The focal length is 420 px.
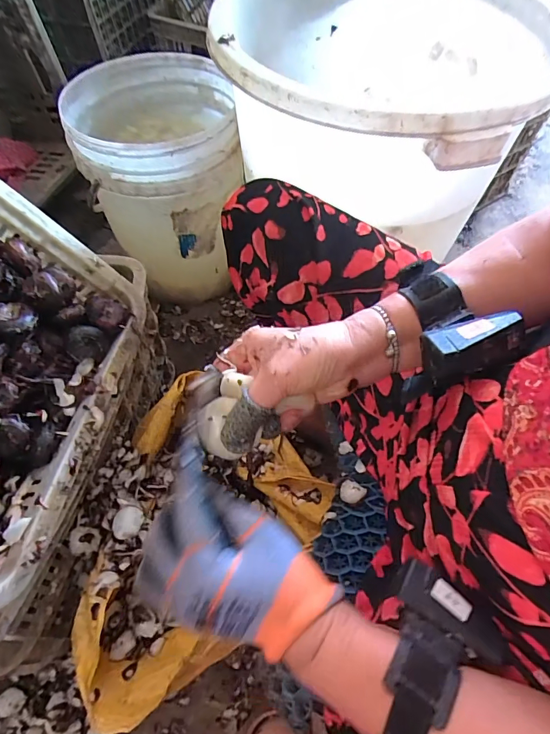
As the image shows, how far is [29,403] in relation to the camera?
1.493 ft

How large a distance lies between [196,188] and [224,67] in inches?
7.88

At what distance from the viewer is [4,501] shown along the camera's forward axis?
435 millimetres

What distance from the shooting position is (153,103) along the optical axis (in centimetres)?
83.4

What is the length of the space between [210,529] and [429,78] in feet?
2.784

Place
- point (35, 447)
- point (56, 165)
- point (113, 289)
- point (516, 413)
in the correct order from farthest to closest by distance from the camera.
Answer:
point (56, 165), point (113, 289), point (35, 447), point (516, 413)

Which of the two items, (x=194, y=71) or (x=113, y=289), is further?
(x=194, y=71)

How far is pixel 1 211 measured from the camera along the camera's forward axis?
0.453m

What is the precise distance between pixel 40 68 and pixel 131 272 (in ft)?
2.611

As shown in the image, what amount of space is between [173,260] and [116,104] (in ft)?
1.005

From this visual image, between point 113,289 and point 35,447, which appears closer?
point 35,447

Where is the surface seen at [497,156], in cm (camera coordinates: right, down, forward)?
(24.4, -23.1, 46.4)

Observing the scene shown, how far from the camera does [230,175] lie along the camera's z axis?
0.737 metres

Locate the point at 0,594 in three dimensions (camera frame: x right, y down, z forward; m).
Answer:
(-0.227, 0.188, 0.350)

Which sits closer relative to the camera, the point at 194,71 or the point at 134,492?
the point at 134,492

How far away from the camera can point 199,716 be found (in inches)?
21.75

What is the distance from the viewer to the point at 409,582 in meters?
0.271

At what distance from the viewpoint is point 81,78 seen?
716mm

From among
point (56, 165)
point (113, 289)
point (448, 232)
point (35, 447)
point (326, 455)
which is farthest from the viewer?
point (56, 165)

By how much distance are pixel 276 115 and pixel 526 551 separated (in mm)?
483

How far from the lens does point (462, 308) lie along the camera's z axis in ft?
0.999

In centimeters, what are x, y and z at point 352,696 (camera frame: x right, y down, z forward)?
(4.3, 18.3, 23.5)

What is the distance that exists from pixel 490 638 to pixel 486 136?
459 mm
